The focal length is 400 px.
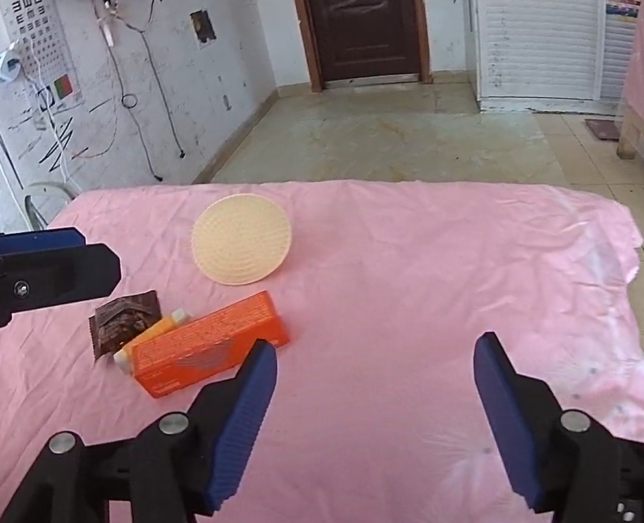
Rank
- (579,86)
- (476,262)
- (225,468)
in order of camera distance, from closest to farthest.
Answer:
(225,468), (476,262), (579,86)

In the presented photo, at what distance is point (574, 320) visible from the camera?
0.182m

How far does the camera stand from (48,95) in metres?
1.033

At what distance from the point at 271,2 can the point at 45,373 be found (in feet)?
9.605

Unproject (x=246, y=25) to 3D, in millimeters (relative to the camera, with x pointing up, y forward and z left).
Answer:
(1580, 2344, 559)

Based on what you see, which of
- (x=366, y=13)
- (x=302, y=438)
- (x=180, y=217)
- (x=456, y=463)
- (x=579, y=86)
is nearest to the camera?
(x=456, y=463)

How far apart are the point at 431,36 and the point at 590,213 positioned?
106.50 inches

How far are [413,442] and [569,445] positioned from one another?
0.345ft

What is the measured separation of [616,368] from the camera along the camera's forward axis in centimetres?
15.7

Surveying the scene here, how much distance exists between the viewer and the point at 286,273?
0.268 meters

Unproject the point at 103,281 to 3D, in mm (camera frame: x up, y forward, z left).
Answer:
(-7, 127, 78)

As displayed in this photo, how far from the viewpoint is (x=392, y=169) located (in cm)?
180.7

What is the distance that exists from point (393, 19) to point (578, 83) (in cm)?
133.3

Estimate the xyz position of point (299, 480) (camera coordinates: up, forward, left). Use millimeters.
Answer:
(-97, 159, 13)

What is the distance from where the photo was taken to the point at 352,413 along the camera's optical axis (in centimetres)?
17.8

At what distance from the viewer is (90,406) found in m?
0.213

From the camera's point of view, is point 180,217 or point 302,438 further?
point 180,217

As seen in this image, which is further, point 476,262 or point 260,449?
point 476,262

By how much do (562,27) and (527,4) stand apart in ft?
0.811

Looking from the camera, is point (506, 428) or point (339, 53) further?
point (339, 53)

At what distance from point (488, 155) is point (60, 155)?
1814 millimetres

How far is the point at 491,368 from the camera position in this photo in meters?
0.096

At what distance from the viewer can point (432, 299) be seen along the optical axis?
0.218m
